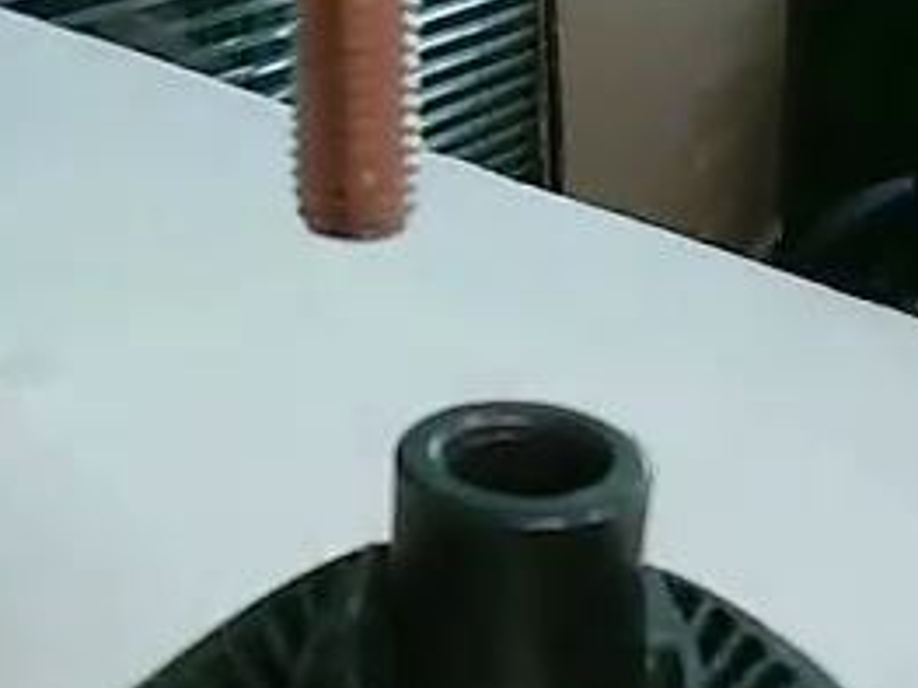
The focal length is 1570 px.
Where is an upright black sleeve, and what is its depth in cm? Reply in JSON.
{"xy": [514, 665], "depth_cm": 11.7}
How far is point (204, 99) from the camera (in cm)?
63.5
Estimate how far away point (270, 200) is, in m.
0.55
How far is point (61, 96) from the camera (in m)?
0.62
